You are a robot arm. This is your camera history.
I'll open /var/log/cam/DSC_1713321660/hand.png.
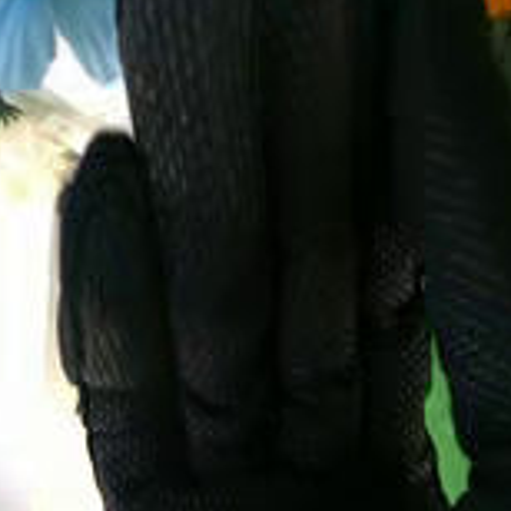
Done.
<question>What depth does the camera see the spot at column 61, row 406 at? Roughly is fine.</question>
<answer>~9 feet</answer>
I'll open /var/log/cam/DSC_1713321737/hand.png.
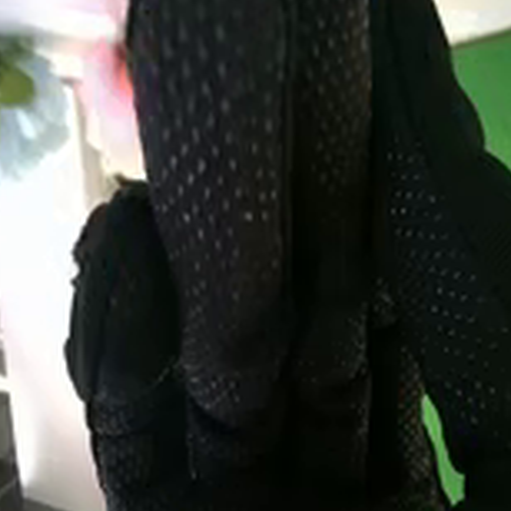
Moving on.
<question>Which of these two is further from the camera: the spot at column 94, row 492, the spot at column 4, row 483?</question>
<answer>the spot at column 4, row 483</answer>
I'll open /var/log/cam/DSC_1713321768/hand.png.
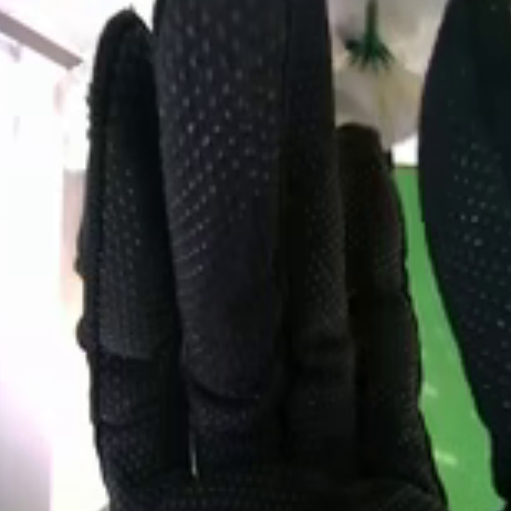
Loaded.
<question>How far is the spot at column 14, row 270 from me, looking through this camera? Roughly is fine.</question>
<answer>~9 feet</answer>
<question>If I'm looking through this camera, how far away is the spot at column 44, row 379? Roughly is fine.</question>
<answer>~9 feet</answer>
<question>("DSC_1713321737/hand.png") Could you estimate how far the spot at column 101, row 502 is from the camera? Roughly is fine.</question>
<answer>~10 feet</answer>
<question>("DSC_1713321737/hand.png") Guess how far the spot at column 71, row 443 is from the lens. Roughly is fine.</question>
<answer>~10 feet</answer>
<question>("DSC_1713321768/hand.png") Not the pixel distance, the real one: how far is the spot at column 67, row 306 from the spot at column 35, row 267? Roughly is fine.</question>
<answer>~1 foot</answer>
